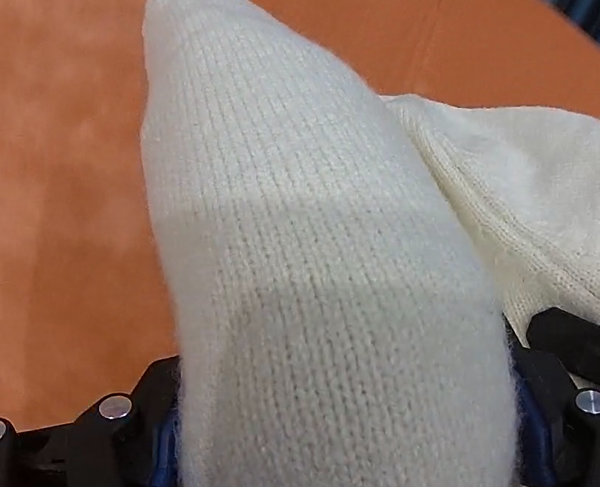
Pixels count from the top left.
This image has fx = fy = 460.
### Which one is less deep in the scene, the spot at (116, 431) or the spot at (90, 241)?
The spot at (116, 431)

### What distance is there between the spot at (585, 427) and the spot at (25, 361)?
33.4 cm

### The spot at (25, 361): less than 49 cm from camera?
Yep

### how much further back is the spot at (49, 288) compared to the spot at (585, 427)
25.0 cm

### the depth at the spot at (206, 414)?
8.2 cm

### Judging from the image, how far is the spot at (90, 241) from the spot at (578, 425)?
35.8 cm

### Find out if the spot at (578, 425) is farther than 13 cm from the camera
Nope

